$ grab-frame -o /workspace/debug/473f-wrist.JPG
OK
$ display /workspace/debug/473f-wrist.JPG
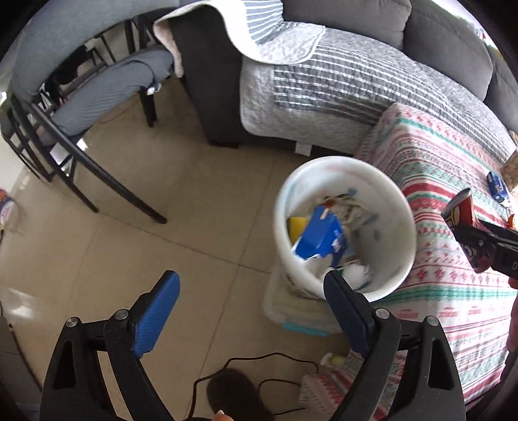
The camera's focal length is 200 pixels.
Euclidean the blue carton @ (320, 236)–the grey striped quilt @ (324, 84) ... 0.36 metres
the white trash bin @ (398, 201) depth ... 0.22 metres
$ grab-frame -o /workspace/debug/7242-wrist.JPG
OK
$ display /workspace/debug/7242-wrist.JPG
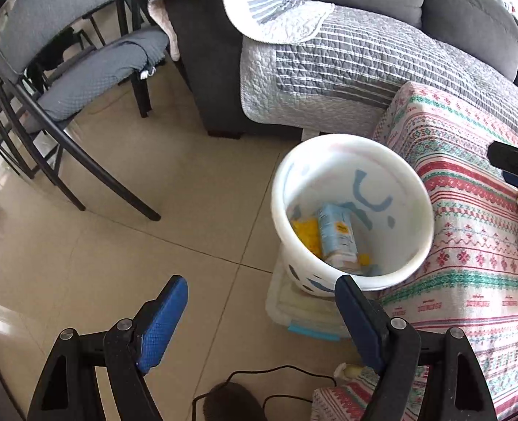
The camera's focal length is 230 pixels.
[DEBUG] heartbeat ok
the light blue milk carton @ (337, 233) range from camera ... 0.33 metres
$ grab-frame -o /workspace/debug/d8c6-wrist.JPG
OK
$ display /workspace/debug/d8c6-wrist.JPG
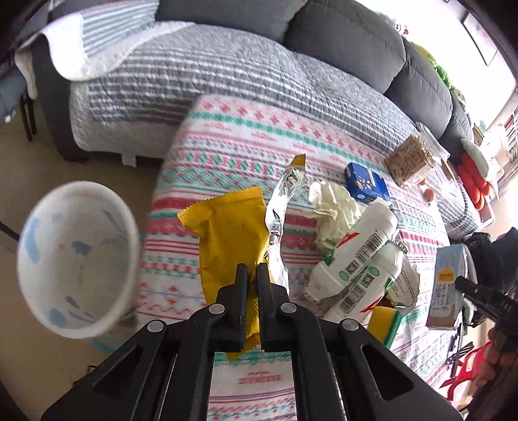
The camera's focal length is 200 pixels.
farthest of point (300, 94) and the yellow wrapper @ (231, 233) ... Point (300, 94)
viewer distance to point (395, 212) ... 0.32 metres
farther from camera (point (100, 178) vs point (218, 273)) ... Point (100, 178)
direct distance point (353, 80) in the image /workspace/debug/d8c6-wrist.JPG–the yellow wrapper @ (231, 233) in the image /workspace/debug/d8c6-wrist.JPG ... 0.86 metres
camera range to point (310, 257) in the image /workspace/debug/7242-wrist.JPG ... 0.18 metres
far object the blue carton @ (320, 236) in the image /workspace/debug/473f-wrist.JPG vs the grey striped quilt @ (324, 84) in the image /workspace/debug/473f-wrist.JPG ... The grey striped quilt
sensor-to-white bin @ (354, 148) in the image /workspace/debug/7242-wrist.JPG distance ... 0.26 metres
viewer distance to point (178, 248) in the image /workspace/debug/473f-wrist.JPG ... 0.53 metres
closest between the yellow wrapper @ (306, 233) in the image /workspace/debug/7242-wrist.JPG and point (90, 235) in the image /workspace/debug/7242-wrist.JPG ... The yellow wrapper @ (306, 233) in the image /workspace/debug/7242-wrist.JPG
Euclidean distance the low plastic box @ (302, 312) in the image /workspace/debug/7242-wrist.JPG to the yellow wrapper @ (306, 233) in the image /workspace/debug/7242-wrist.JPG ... 0.13 metres
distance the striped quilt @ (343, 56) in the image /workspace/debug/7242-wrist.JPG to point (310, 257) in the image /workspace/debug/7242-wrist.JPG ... 0.41 metres
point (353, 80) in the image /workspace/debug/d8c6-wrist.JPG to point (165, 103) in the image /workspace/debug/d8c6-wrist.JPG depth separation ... 0.27 metres
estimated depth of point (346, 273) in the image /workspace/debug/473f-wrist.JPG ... 0.25 metres
